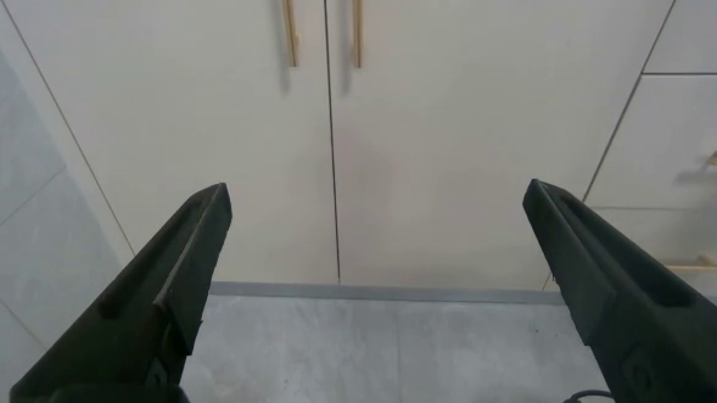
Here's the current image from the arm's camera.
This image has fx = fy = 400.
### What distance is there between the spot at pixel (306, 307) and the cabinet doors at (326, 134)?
0.454 meters

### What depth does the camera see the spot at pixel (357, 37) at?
0.495 meters

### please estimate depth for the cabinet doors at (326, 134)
0.587 meters

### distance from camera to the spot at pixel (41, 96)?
0.562 meters

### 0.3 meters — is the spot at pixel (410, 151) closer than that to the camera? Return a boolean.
false

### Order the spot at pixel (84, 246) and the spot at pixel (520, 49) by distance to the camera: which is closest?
the spot at pixel (520, 49)

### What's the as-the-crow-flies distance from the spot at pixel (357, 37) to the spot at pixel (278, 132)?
0.179 meters

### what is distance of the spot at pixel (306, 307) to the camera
0.882 meters

